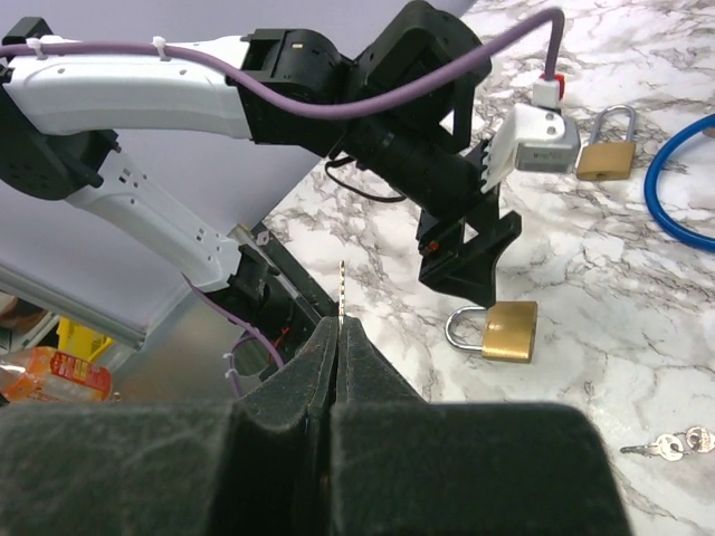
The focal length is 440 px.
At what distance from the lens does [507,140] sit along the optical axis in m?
0.319

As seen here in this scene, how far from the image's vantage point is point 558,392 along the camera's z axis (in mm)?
425

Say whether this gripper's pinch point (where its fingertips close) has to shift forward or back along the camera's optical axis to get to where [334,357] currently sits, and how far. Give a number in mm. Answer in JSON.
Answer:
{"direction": "back", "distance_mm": 43}

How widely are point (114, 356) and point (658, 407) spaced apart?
35.51 inches

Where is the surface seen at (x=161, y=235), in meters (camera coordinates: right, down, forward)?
(-0.214, -0.038, 0.470)

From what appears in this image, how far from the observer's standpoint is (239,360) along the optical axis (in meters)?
0.678

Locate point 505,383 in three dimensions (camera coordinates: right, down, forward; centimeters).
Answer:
(15.1, 11.8, 45.5)

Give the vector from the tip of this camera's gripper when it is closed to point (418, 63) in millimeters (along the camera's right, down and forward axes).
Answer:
(44, -157, 139)

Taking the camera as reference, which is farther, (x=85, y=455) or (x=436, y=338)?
(x=436, y=338)

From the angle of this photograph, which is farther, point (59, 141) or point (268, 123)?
point (59, 141)

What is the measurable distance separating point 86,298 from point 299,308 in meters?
0.425

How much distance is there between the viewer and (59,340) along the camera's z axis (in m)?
1.846

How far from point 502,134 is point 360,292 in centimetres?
34.0

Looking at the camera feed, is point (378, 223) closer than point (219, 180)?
Yes

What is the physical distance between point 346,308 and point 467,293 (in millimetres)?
252

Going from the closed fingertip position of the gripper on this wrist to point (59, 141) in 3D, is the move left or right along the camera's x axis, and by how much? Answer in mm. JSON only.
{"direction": "left", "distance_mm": 248}

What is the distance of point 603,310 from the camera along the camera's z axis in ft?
1.449

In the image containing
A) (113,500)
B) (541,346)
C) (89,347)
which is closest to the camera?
(113,500)

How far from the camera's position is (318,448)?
6.1 cm

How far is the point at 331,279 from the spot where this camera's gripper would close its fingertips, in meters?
0.521

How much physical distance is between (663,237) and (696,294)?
71mm

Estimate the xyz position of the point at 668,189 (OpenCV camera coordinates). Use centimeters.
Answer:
(33.5, -8.8, 47.2)

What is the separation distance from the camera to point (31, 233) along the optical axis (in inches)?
27.26

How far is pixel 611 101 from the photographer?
572 mm

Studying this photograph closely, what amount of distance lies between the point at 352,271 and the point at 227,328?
246 mm

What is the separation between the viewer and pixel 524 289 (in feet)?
1.636

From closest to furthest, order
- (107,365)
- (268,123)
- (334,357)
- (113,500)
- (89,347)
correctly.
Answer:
(113,500) → (334,357) → (268,123) → (107,365) → (89,347)
